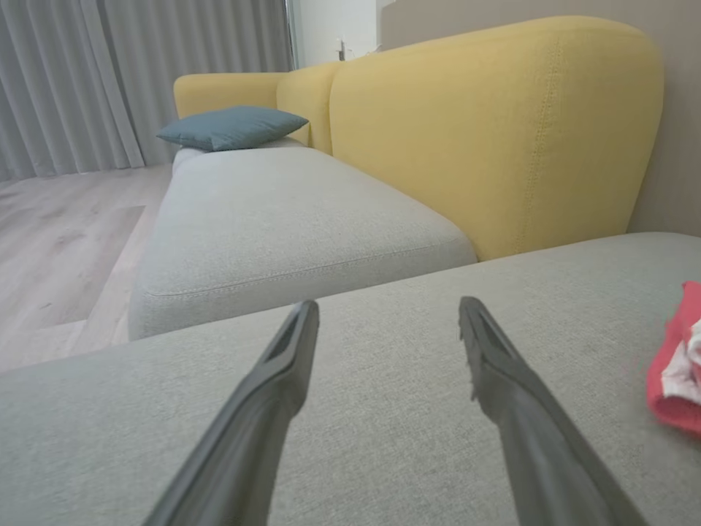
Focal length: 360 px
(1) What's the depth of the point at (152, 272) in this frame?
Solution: 21.1 in
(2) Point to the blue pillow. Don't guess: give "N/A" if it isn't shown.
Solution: (229, 125)
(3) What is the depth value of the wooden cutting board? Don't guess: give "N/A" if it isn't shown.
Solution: N/A
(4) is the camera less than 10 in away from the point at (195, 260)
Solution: No
